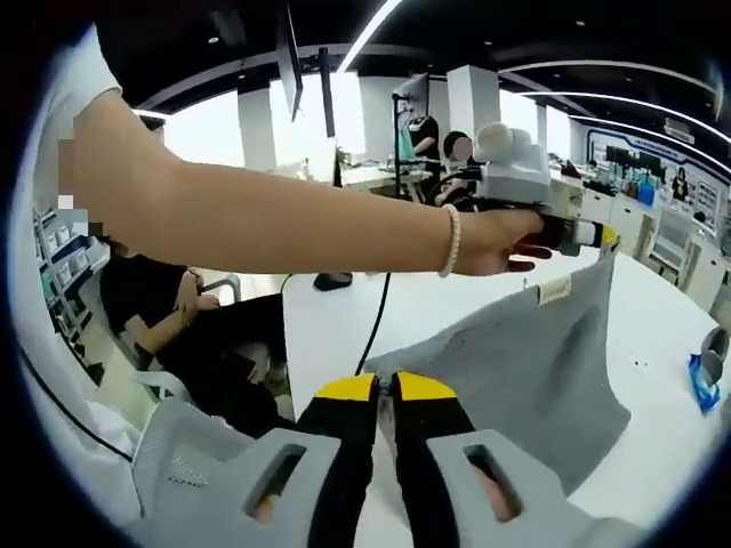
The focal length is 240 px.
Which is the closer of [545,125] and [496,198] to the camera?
[496,198]

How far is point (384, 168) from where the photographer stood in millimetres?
2720

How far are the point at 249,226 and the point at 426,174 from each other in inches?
90.57

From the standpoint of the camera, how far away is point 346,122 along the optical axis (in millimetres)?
4099

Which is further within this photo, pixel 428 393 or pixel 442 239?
pixel 442 239

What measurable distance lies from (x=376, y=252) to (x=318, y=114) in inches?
189.42

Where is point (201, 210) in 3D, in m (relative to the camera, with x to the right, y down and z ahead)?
(-0.105, -0.034, 0.113)

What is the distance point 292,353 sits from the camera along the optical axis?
0.41 meters

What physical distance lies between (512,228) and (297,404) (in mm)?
366

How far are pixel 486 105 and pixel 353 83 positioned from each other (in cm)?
259.7

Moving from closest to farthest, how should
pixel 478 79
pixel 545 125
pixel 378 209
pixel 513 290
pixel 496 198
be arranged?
pixel 378 209, pixel 496 198, pixel 513 290, pixel 478 79, pixel 545 125

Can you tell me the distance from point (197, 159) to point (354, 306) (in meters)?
5.20

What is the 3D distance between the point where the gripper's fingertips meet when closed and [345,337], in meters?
0.34

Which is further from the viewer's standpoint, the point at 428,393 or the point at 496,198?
the point at 496,198

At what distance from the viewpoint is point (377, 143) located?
14.425ft

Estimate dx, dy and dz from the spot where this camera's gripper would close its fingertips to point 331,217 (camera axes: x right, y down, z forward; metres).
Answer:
(-0.039, -0.085, 0.013)

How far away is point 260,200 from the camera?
0.13 m

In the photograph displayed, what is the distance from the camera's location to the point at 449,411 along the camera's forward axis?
0.07m

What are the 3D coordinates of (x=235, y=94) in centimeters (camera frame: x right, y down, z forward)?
(-280.3, -340.4, 321.2)

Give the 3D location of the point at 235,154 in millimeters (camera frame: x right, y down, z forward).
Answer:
(-2806, -2215, 3785)

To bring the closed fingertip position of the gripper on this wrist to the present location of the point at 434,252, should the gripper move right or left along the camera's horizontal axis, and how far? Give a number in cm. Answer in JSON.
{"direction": "right", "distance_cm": 2.9}

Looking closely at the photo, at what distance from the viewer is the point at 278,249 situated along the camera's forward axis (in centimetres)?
13.9

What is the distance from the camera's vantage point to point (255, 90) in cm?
335.3

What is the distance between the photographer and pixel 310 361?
1.301 ft

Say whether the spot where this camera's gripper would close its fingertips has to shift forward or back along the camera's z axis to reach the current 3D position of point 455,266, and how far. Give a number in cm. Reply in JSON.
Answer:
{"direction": "forward", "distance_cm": 5.4}

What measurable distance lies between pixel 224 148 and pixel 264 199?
5149mm

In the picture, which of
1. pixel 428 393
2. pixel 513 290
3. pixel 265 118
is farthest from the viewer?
pixel 265 118
